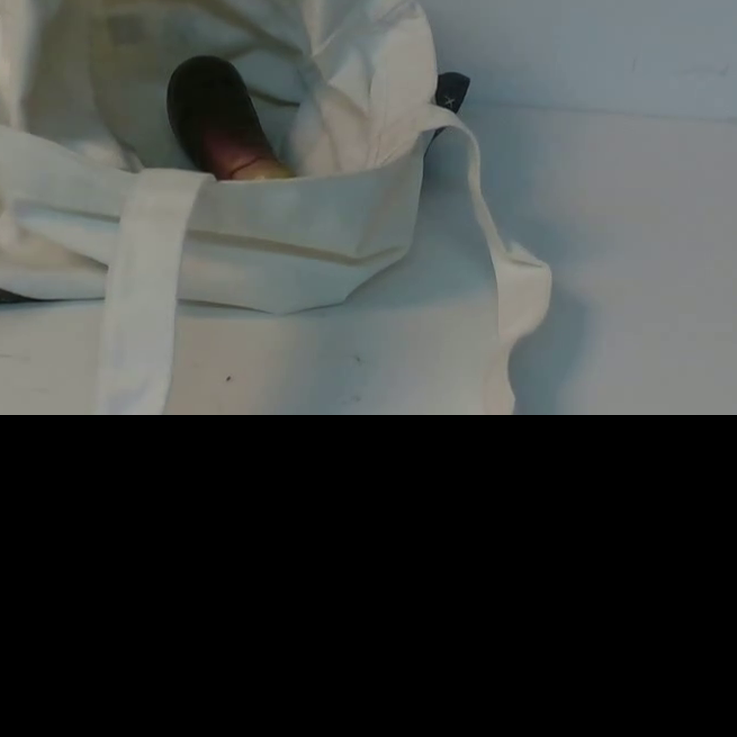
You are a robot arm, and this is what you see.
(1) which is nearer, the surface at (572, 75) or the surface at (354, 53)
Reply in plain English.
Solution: The closer one is the surface at (354, 53).
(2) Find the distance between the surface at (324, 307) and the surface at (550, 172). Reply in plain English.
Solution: 153 millimetres
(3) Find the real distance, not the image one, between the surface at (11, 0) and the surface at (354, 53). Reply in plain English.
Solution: It's about 143 millimetres.
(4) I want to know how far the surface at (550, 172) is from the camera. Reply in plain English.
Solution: I'd estimate 492 millimetres.
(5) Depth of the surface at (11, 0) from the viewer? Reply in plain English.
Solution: That's 396 millimetres.
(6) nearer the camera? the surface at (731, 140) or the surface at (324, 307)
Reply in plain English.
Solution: I'd say the surface at (324, 307).
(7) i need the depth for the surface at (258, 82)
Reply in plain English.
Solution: Roughly 474 millimetres from the viewpoint.
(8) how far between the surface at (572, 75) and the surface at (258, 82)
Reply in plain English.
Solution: Roughly 176 millimetres.
